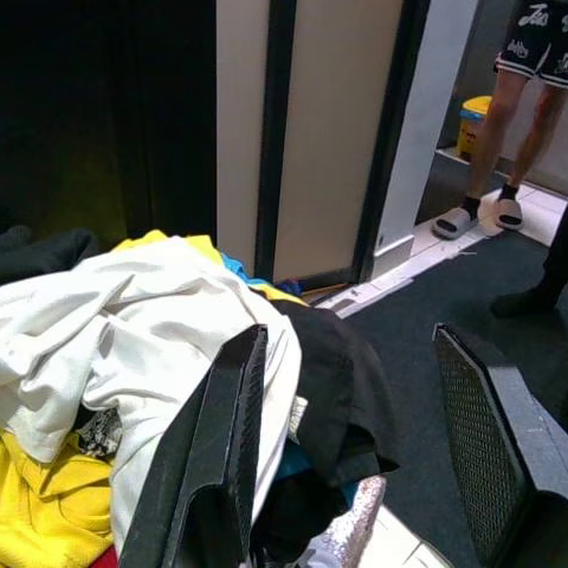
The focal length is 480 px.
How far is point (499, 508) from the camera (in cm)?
7.6
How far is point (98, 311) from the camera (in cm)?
27.6
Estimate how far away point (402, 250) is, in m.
1.426
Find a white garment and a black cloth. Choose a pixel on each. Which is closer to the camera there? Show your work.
White garment: at (124, 331), depth ≈ 27.6 cm
Black cloth: at (348, 428), depth ≈ 30.4 cm
Compare the depths: 27.6 < 30.4
Answer: white garment
